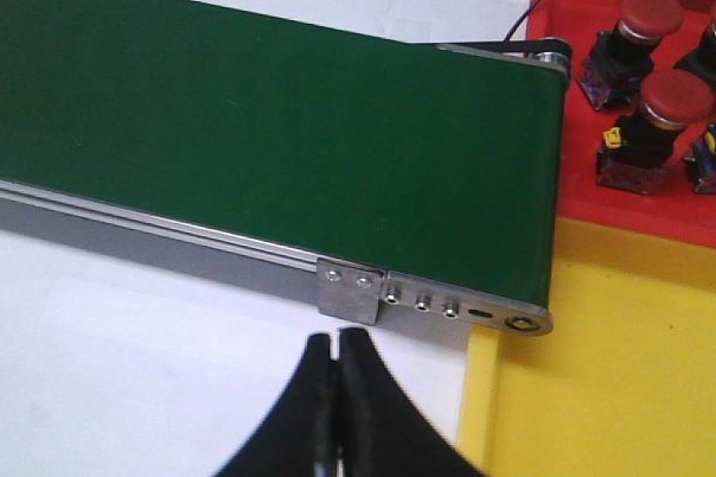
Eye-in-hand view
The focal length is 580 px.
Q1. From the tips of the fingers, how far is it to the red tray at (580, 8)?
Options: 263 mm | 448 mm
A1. 448 mm

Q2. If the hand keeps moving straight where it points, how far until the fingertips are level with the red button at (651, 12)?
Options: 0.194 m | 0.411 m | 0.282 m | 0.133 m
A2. 0.282 m

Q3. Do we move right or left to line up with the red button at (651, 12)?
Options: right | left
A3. right

